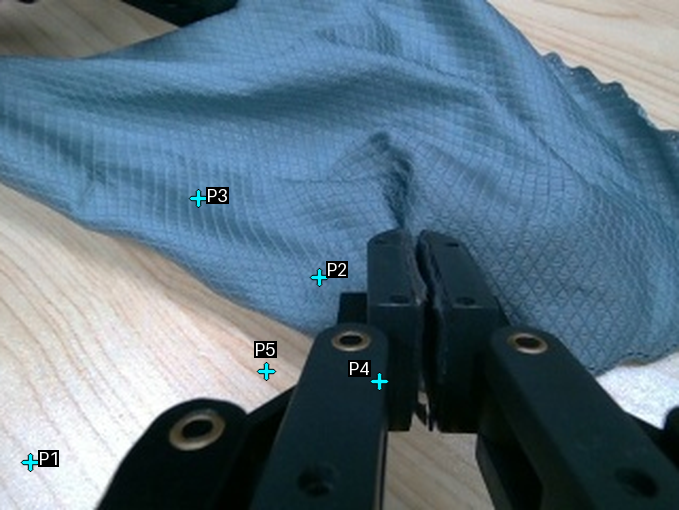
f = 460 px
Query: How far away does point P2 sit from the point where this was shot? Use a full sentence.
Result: The distance from the camera to point P2 is 11.2 cm.
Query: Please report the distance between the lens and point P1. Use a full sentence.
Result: The distance between the lens and point P1 is 11.7 cm.
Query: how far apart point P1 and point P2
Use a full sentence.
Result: Measured in 3D, the distance from point P1 to point P2 is 8.4 cm.
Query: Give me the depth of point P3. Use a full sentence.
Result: Point P3 has a depth from the camera of 13.0 cm.
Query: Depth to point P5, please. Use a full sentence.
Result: Seen from the camera, point P5 lies at a depth of 12.0 cm.
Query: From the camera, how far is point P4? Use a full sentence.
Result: The image puts point P4 at a depth of 6.3 cm.
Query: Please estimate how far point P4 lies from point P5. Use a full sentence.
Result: Point P4 and point P5 sit about 6.3 cm from each other.
